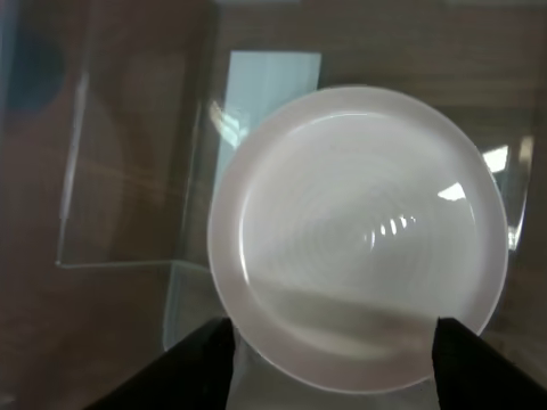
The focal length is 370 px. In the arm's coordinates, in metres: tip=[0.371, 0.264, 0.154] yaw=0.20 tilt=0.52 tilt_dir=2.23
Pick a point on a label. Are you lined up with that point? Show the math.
Label: pixel (268, 80)
Going straight down, the gripper lands at: (383, 264)
Error right in the image ≈ -0.088 m
Error up in the image ≈ 0.134 m
Image right, in the arm's axes = (cos(yaw), sin(yaw)) = (cos(0.20), sin(0.20)) = (0.980, 0.199)
Image up, in the arm's axes = (-sin(yaw), cos(yaw)) = (-0.199, 0.980)
Move = error right · image right + error up · image up = -0.088 · (0.980, 0.199) + 0.134 · (-0.199, 0.980) = (-0.113, 0.114) m
New position = tip + move = (0.371, 0.264) + (-0.113, 0.114) = (0.258, 0.378) m
Distance to move = √((-0.113)² + 0.114²) = 0.161 m
Lined up (within 0.02 m)? 0.161 ≥ 0.02, so no
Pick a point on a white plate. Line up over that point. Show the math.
White plate: pixel (359, 232)
Going straight down, the gripper lands at: (383, 264)
Error right in the image ≈ -0.015 m
Error up in the image ≈ 0.020 m
Image right, in the arm's axes = (cos(yaw), sin(yaw)) = (cos(0.20), sin(0.20)) = (0.980, 0.199)
Image up, in the arm's axes = (-sin(yaw), cos(yaw)) = (-0.199, 0.980)
Move = error right · image right + error up · image up = -0.015 · (0.980, 0.199) + 0.020 · (-0.199, 0.980) = (-0.019, 0.017) m
New position = tip + move = (0.371, 0.264) + (-0.019, 0.017) = (0.352, 0.281) m
Distance to move = √((-0.019)² + 0.017²) = 0.025 m
Already lined up (within 0.02 m)? 0.025 ≥ 0.02, so no
